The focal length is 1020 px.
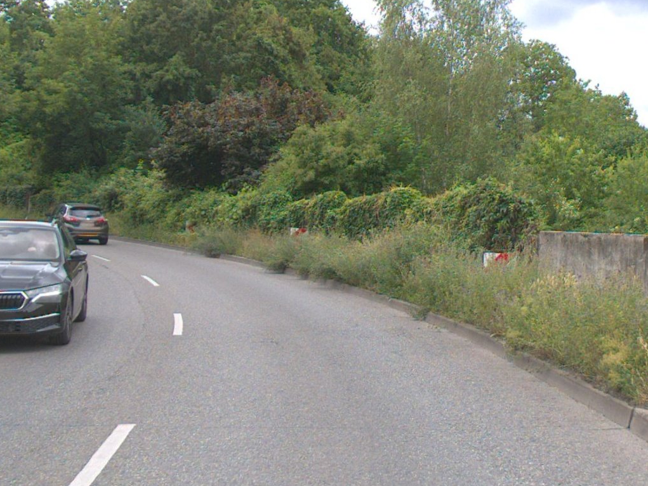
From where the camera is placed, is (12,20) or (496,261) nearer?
(496,261)

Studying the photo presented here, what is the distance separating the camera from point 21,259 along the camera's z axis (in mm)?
13839

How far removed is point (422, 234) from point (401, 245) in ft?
1.54

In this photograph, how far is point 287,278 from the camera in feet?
84.4

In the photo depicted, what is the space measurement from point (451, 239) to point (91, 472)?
40.6 ft

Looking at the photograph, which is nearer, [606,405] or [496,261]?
[606,405]

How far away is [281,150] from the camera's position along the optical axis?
39462 millimetres

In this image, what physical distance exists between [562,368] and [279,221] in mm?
23757

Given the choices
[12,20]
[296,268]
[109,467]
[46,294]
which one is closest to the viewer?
[109,467]

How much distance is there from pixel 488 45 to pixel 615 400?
28.8 meters

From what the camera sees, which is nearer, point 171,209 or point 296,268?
point 296,268

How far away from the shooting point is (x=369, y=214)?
25.1 m

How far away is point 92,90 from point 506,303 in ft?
149

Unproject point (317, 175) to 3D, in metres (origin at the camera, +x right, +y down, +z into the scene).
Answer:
(-0.22, -2.10, 33.68)

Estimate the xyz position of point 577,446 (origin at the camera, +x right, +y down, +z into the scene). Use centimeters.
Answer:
(172, 132, 685)

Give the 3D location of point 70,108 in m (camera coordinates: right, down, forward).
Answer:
(-12.39, -6.32, 52.16)

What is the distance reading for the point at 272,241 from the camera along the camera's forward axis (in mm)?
31420

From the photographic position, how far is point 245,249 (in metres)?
33.3

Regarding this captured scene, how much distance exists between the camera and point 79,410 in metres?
8.71

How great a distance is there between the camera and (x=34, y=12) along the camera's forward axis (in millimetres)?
82213

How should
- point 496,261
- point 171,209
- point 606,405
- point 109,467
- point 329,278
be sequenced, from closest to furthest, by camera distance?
point 109,467 → point 606,405 → point 496,261 → point 329,278 → point 171,209

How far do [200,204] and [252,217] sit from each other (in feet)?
15.5

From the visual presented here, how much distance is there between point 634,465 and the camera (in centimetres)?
636
